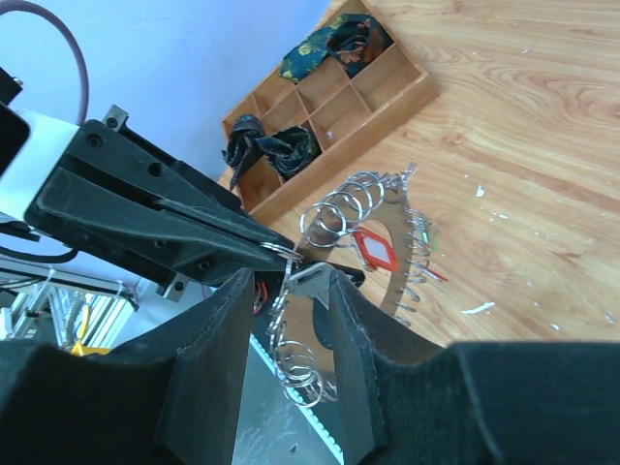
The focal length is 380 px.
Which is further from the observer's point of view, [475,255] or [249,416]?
[249,416]

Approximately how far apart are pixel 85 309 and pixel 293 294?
96.1 centimetres

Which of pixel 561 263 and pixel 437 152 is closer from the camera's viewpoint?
pixel 561 263

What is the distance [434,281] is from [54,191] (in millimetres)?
387

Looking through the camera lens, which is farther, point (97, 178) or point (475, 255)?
point (475, 255)

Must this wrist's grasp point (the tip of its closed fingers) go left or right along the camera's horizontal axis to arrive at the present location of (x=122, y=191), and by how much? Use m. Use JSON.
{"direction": "left", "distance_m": 0.087}

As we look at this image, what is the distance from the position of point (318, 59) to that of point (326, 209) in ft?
1.627

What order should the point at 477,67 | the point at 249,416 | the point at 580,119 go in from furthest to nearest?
the point at 249,416
the point at 477,67
the point at 580,119

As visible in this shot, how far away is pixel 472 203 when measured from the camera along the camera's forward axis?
0.446 metres

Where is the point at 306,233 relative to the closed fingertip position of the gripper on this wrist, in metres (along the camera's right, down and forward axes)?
(0.006, -0.018, 0.037)

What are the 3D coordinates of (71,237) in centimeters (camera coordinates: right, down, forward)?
(-12.2, 0.4, 19.3)

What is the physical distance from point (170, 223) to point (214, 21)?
651 millimetres

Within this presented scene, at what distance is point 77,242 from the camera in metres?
0.195

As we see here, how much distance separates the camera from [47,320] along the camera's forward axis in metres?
1.107

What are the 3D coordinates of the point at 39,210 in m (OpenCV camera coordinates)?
(-0.131, -0.009, 0.182)

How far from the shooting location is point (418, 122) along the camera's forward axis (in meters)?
0.529

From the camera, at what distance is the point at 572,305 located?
1.167 feet

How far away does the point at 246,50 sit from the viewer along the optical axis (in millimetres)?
757

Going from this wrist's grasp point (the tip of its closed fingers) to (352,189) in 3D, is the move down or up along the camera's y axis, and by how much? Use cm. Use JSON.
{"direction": "up", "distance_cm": 4.1}

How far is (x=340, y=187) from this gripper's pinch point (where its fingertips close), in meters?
0.068

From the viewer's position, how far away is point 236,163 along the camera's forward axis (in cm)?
63.5

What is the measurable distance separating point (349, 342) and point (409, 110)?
502 mm

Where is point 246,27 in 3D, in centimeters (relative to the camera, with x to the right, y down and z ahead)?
(-11.9, -39.7, 73.4)

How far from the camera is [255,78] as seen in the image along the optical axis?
2.607 feet

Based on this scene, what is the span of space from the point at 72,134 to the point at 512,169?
0.429 meters

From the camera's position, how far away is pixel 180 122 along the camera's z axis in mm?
750

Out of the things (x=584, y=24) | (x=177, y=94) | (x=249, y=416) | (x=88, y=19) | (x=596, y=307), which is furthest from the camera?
(x=177, y=94)
